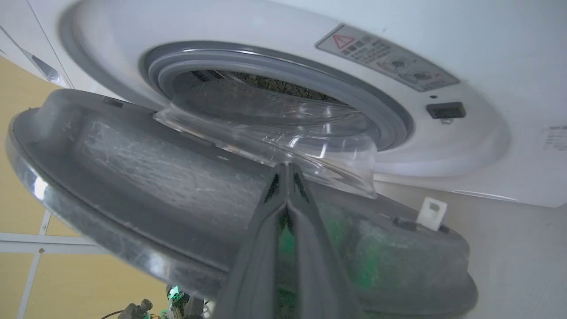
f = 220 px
**Question:** between pixel (x=210, y=49) and pixel (x=413, y=148) which is further from camera
**Answer:** pixel (x=413, y=148)

**Question:** Pixel (x=468, y=214) vs pixel (x=112, y=79): is the first one nearer the camera? Reply YES or NO.
**Answer:** NO

**Question:** Can you tell me whether pixel (x=418, y=156) or pixel (x=505, y=47) is closer to the camera?
**Answer:** pixel (x=505, y=47)

**Question:** how far away is pixel (x=490, y=81) from the camera in this shot
I need it in m. A rough figure will do.
**Answer:** 0.09

